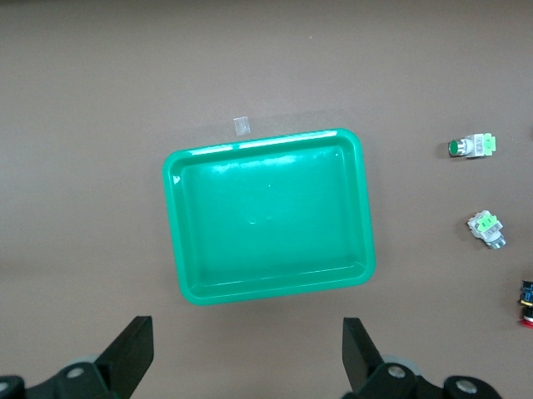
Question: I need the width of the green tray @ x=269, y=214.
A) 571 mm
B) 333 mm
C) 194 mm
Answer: B

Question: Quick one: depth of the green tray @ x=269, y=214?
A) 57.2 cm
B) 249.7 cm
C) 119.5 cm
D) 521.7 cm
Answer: A

